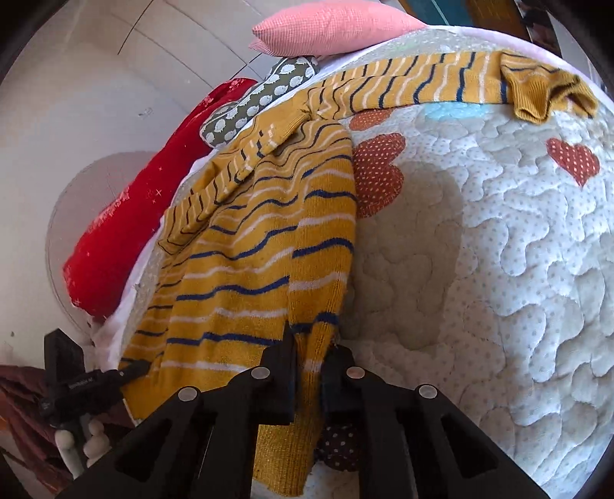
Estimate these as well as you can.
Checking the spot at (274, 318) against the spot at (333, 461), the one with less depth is the spot at (333, 461).
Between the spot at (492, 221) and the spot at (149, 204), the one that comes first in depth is the spot at (492, 221).
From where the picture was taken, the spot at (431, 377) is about 0.076 meters away.
